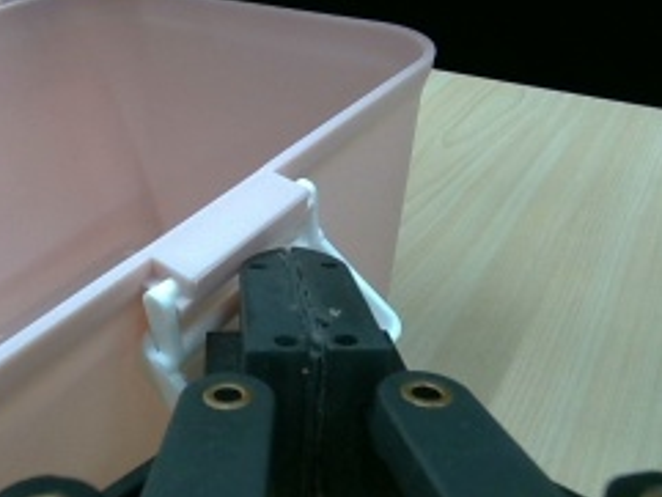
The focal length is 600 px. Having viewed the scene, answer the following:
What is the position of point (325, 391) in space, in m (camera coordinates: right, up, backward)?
(-0.001, -0.018, -0.077)

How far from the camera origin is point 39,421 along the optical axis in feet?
0.27

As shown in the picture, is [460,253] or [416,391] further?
[460,253]

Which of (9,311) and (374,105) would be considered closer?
(374,105)

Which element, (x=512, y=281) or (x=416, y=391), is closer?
(x=416, y=391)

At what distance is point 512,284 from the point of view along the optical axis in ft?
0.97

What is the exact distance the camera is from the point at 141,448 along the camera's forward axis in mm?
93

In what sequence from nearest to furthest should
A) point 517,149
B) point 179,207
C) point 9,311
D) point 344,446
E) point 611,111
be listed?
point 344,446, point 9,311, point 179,207, point 517,149, point 611,111

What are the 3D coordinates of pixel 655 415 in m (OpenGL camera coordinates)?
(0.118, -0.062, -0.239)

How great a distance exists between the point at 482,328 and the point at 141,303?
0.675 feet

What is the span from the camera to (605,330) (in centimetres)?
27.5

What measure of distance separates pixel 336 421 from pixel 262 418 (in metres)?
0.02

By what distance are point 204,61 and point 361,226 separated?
0.341 ft

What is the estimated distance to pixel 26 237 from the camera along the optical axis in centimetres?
24.4

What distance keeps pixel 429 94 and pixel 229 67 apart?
28.4 cm

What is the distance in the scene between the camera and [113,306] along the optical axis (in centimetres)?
8.8

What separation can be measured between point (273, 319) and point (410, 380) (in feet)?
0.06

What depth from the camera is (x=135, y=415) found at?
0.289ft

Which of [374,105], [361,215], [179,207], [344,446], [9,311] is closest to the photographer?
[344,446]

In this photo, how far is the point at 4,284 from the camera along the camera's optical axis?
9.53 inches

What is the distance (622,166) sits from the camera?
0.40m

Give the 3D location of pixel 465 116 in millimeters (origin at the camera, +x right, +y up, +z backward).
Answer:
(94, 95, -449)

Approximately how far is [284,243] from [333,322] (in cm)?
2.2
